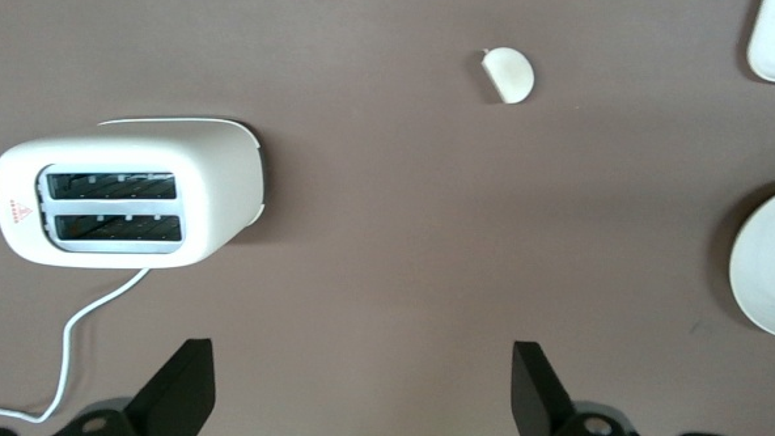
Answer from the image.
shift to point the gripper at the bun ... right: 0.132 metres; up: 0.139 metres
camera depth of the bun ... 0.545 metres
